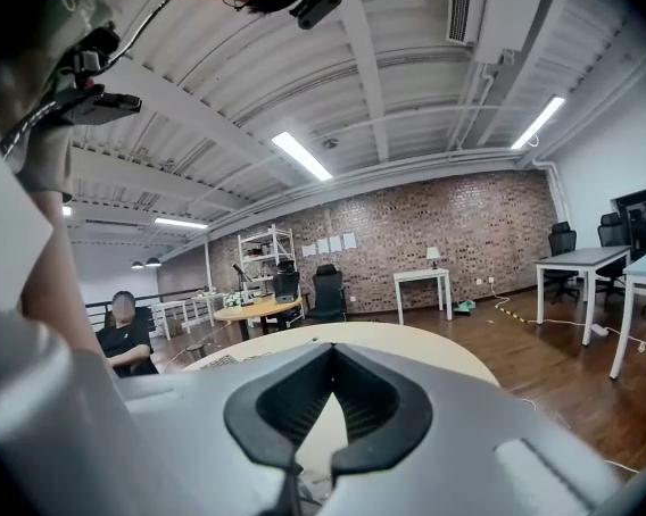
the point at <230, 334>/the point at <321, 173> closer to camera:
the point at <321, 173>
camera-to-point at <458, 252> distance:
2.41 metres
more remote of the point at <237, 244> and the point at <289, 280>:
the point at <237, 244>
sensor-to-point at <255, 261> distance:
3.88 metres
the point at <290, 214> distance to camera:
3.66 metres
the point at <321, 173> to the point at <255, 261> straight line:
2.60 metres
